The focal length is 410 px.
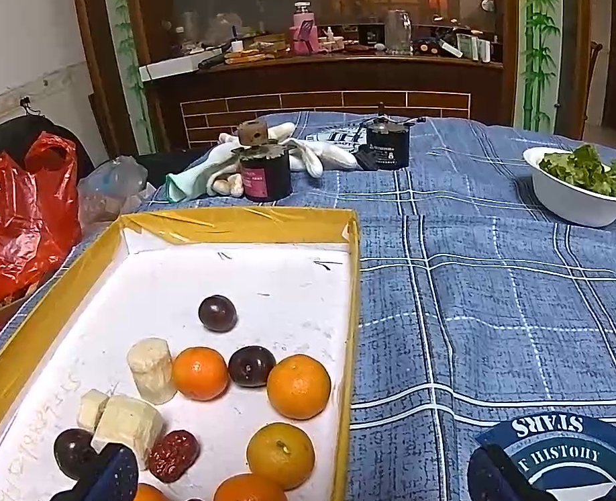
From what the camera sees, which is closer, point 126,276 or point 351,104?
point 126,276

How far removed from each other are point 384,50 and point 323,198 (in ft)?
3.247

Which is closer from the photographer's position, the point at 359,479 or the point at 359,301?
the point at 359,479

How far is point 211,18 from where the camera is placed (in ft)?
4.401

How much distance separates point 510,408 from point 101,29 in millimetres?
1749

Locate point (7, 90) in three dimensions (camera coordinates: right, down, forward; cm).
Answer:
(-109.3, -66.2, 115.6)

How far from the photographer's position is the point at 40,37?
1.269m

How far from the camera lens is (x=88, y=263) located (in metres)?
0.320

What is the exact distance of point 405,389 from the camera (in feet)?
0.723

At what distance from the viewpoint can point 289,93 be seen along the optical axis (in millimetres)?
1244

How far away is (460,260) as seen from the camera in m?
0.338

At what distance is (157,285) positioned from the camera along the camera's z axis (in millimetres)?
330

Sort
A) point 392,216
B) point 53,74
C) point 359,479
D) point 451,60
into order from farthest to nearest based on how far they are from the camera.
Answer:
1. point 53,74
2. point 451,60
3. point 392,216
4. point 359,479

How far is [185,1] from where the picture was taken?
132.8cm

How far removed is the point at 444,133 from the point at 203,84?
94.4 centimetres

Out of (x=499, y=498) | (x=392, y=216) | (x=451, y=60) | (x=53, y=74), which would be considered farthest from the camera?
(x=53, y=74)

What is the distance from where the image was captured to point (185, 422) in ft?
0.708

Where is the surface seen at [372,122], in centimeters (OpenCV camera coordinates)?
(8.5, -17.6, 53.9)

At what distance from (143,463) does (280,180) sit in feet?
1.110

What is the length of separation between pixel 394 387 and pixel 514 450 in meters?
0.080

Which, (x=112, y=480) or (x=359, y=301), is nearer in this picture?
(x=112, y=480)

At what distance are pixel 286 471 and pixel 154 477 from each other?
7.6cm

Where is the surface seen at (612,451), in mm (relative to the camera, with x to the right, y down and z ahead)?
(182, 107, 172)
